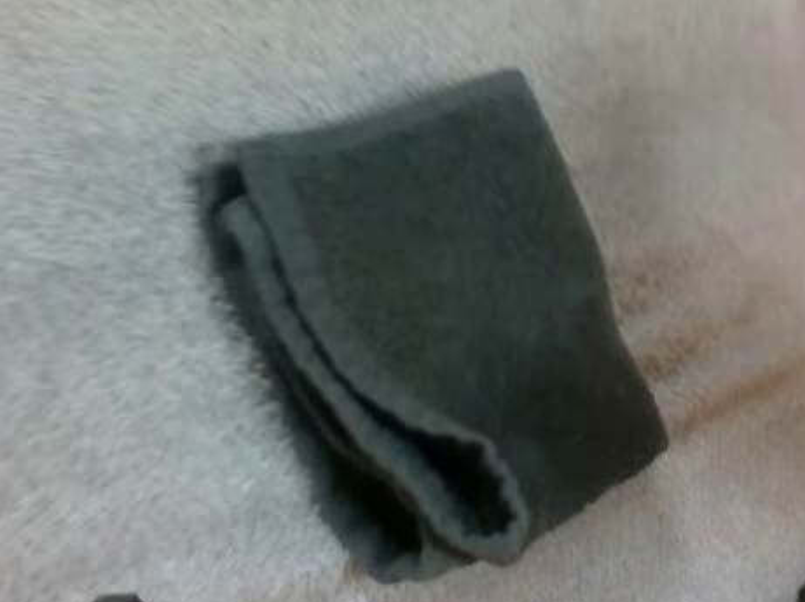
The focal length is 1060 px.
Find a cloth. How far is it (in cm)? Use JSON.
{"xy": [68, 435], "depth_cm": 28.8}
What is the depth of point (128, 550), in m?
0.29
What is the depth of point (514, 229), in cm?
39.1
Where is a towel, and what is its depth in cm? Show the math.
Position in the image: (423, 264)
Edge pixels: (368, 119), (521, 550)
Size in pixels = √((521 − 368)² + (550 − 119)²) = 457 px
True size ≈ 15.7 cm
Distance from the camera = focal length × true size ÷ size in pixels = 1060 × 15.7 ÷ 457 = 36.4 cm
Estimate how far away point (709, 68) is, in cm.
55.0
